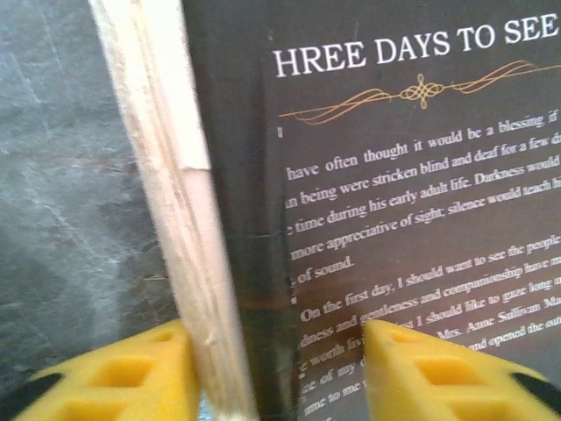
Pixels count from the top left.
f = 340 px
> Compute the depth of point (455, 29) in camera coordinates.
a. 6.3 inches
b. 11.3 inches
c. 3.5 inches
c
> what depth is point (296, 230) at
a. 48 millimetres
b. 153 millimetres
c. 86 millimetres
c
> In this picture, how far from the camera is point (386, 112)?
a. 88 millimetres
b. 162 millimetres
a
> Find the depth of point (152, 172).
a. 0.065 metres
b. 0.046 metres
a
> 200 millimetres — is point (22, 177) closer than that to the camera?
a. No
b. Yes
b
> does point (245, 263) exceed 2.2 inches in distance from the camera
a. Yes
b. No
a
